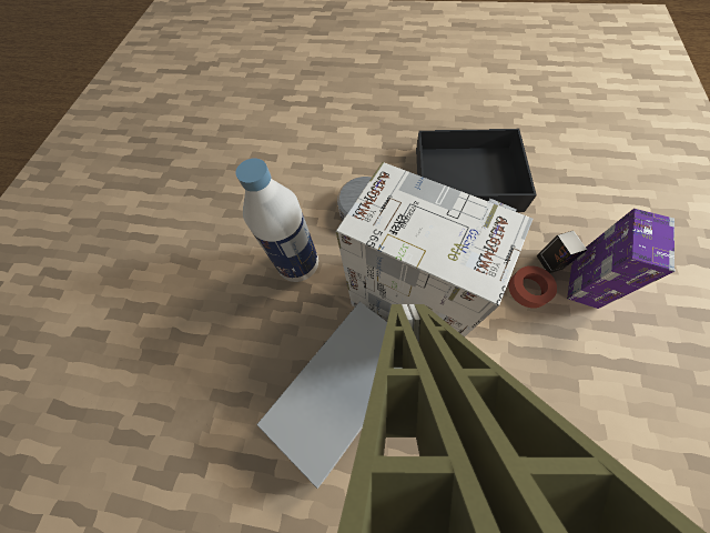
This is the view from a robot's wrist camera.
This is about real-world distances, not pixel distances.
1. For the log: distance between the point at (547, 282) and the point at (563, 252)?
4.4cm
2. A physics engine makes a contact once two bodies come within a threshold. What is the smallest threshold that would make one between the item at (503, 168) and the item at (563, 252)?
7.3cm
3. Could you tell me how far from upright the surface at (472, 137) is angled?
1°
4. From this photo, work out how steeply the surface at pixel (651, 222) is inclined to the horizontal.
0°
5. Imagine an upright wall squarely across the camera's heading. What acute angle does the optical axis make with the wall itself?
26°
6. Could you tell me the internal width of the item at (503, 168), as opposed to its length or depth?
12.9cm
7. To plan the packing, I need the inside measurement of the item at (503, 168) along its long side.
15.6cm
